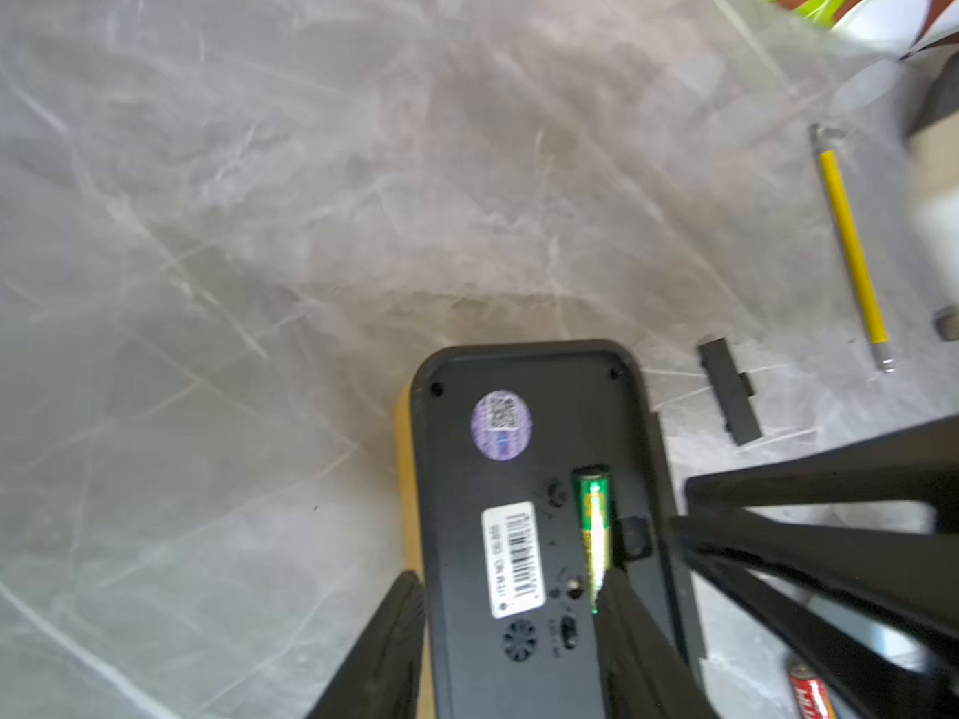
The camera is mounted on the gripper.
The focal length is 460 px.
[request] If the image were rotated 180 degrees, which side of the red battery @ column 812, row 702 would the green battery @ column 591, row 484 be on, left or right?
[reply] right
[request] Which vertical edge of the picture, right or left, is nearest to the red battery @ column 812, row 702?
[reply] right
